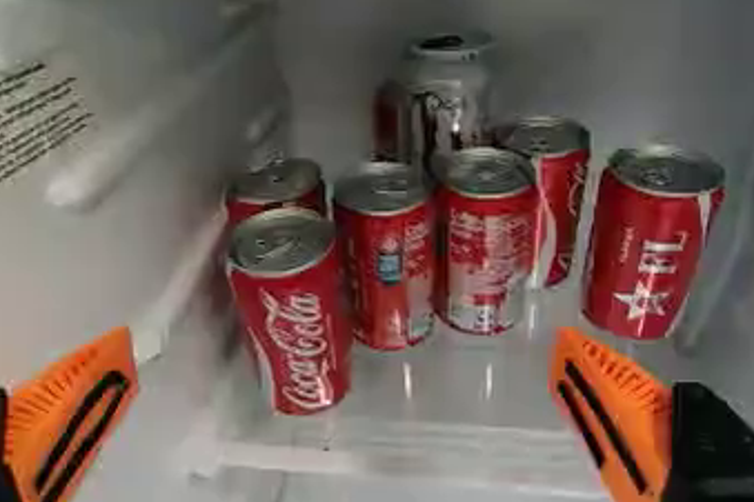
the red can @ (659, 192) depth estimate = 265 millimeters
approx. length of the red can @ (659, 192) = 107 millimeters
